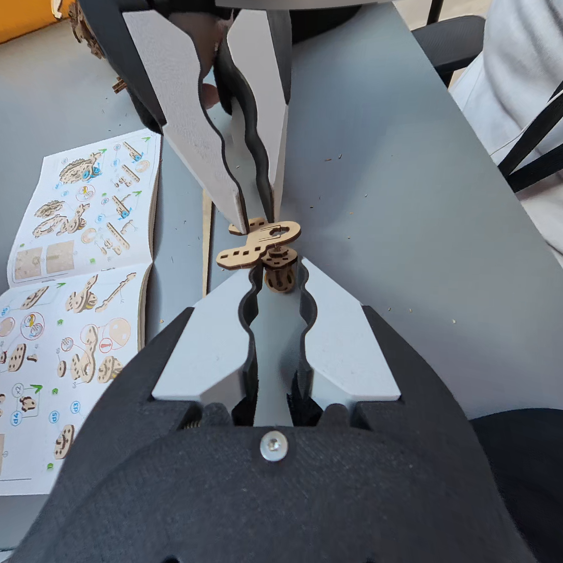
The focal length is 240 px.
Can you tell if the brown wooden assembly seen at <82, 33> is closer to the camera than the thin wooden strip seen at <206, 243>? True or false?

false

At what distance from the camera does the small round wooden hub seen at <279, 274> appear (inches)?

About 5.7 inches.

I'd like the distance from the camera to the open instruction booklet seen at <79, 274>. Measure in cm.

I'd estimate 20.2 centimetres.

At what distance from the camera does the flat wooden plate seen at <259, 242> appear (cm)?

Maybe 13.3 centimetres.

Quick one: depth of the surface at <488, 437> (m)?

The depth is 0.112 metres.

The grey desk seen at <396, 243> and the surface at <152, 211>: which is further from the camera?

Looks like the surface at <152, 211>.

